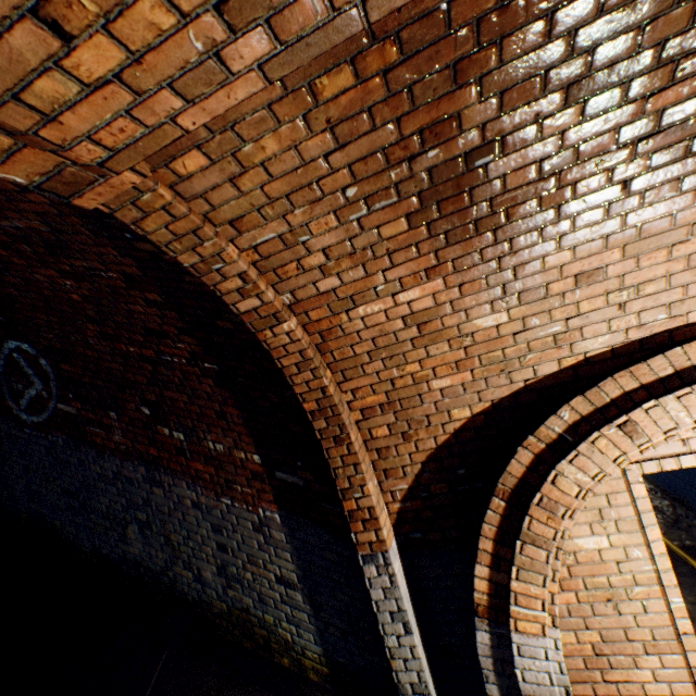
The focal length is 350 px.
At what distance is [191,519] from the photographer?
3.48 m

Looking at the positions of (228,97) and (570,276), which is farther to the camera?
(570,276)

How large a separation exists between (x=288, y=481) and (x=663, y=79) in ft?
10.9

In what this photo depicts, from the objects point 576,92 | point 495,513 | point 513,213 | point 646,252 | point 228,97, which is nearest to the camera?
point 228,97

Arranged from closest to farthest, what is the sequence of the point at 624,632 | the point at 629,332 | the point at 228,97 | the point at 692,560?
the point at 228,97 < the point at 629,332 < the point at 624,632 < the point at 692,560

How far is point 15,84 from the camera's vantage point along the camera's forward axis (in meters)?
0.83

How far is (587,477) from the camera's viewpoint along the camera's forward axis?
2152 mm

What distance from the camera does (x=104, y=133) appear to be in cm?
103

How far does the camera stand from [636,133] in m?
1.50

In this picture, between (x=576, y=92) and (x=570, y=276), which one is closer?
(x=576, y=92)

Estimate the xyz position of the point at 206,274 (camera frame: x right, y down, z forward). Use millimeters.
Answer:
(-767, -397, 1881)

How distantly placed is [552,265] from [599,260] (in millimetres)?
245

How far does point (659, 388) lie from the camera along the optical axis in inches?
81.7

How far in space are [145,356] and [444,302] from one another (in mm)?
2755

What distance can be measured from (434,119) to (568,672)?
12.7 ft

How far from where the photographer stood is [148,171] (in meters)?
1.32

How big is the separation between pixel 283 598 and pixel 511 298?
10.7 ft

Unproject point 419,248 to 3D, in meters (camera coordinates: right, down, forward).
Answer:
(0.39, -0.55, 1.91)

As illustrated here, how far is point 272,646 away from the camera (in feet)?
10.7

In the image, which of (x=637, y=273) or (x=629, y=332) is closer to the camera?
(x=637, y=273)

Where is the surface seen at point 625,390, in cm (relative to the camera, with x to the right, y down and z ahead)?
(170, 26, 212)

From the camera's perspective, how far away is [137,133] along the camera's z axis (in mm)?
1065

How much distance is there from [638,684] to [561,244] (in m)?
3.22
